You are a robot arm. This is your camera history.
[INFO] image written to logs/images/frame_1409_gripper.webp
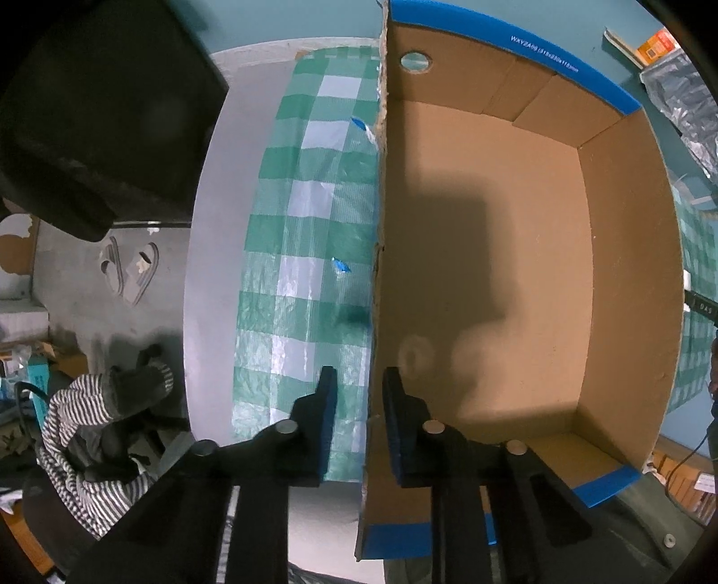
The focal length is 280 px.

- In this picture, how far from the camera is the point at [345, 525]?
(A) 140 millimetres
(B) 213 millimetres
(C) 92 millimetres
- B
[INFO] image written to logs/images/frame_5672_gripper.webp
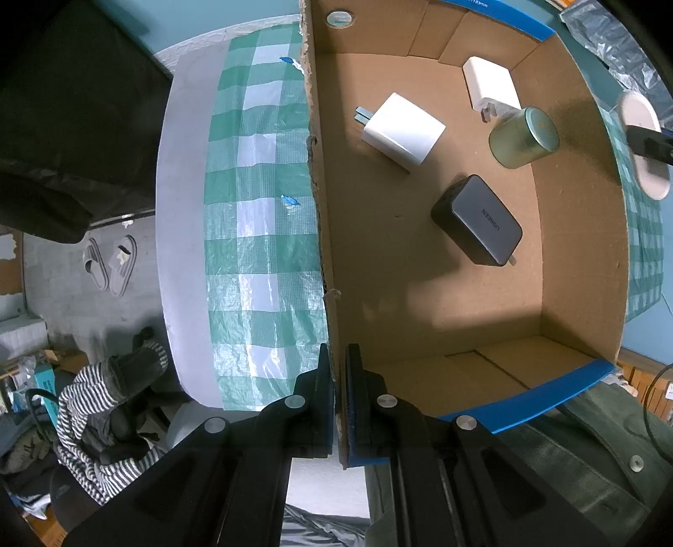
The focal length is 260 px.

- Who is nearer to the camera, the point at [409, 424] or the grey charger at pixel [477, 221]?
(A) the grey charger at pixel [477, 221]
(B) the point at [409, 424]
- B
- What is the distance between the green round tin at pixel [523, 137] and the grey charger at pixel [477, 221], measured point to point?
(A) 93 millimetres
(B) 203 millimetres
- A
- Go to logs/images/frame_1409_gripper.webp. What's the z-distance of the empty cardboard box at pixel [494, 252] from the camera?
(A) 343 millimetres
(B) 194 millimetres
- B
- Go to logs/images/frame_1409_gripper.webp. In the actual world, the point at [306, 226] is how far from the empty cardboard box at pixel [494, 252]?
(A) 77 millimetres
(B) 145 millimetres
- B
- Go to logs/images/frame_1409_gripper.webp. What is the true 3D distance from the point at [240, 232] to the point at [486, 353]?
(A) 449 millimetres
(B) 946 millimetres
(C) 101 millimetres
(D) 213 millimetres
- D
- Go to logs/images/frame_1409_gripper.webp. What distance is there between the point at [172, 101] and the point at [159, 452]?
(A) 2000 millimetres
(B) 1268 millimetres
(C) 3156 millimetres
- B
